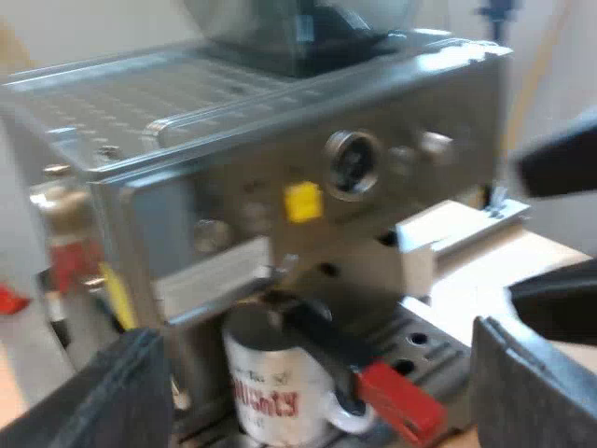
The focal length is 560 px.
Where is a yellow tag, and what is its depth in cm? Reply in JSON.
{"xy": [303, 200], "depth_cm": 33.2}
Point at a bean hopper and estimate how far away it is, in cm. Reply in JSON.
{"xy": [298, 28], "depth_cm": 37.5}
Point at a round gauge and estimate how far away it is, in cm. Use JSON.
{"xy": [353, 163], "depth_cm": 35.0}
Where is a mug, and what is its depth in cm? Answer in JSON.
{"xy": [270, 392], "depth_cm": 42.5}
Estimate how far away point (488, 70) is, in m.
0.395
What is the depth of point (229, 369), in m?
0.495
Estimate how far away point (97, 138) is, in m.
0.295
